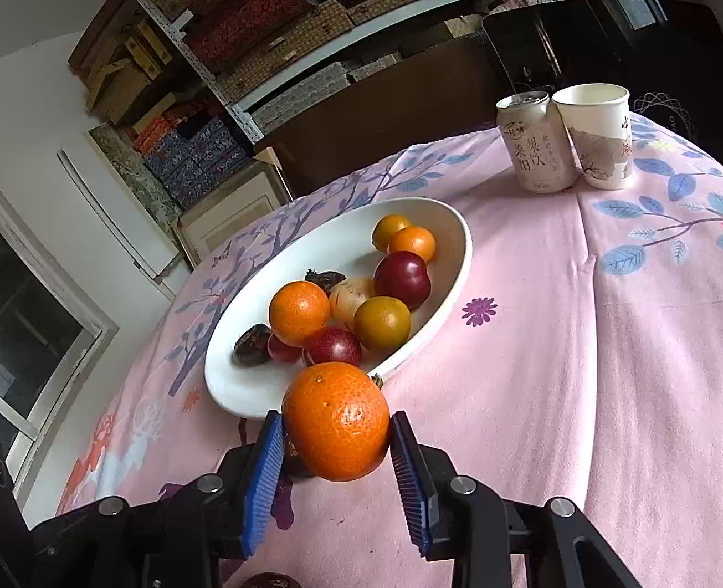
**Question:** What's the range from the camera to the spot at 312,576?
Options: 5.3 in | 2.6 in
**Answer:** 5.3 in

**Question:** Figure out the depth difference between the spot at 142,230 and the closer spot at 600,352
Options: 88.1 in | 47.0 in
**Answer:** 47.0 in

**Question:** Distance from camera to the spot at 317,108: does it exceed 30 in?
Options: No | Yes
**Answer:** Yes

**Question:** Please compute the straight-line distance between the spot at 263,198 and the spot at 142,230.
Options: 25.5 in | 2.5 in | 5.4 in | 11.7 in
**Answer:** 25.5 in

**Question:** What depth does the camera see the spot at 538,288 at?
Options: 11.9 in | 8.2 in | 17.2 in | 5.7 in
**Answer:** 8.2 in

**Question:** Tell me how far into the scene the spot at 50,385 sits, measured from the camera.
Options: 71.1 in | 35.3 in
**Answer:** 35.3 in

**Question:** What is the depth value of the spot at 263,198?
Options: 15.3 in | 27.5 in | 49.4 in | 88.7 in
**Answer:** 49.4 in

**Question:** What's the 3D distance the spot at 50,385 to the spot at 600,352?
Options: 62.5 in | 128.5 in
**Answer:** 62.5 in

